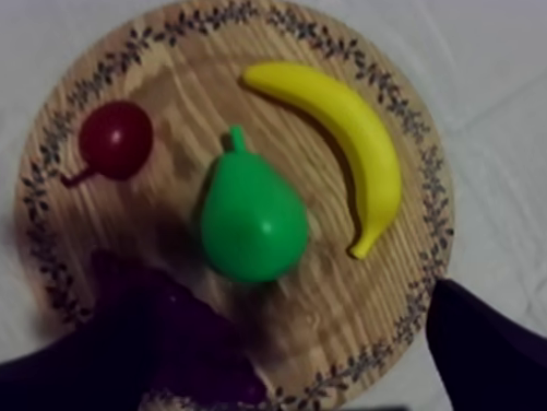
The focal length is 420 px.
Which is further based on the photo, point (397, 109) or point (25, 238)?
point (397, 109)

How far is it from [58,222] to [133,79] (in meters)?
0.12

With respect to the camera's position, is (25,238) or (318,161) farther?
(318,161)

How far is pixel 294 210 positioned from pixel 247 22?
15.8 cm

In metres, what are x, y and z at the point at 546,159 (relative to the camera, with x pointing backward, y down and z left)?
(-0.357, -0.047, -0.272)

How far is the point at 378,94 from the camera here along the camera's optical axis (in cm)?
31.4

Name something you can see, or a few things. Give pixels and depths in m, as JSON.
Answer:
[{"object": "pear", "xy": [249, 219], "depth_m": 0.240}, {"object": "grapes", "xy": [180, 338], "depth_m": 0.236}, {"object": "banana", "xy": [343, 137], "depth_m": 0.287}, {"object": "red fruit", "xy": [116, 138], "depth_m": 0.242}]

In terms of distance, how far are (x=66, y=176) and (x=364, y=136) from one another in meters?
0.21

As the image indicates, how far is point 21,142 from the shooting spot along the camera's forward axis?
0.28 metres

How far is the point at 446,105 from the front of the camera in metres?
0.34

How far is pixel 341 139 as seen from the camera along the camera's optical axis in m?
0.29

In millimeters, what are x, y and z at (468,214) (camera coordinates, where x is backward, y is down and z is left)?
(-332, 8, -166)

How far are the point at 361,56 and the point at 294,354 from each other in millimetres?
233

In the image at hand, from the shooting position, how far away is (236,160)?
0.26 meters

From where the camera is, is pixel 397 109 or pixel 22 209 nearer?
pixel 22 209

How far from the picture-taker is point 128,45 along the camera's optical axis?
11.17 inches

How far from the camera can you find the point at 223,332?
0.24m

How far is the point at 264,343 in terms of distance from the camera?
0.949 feet
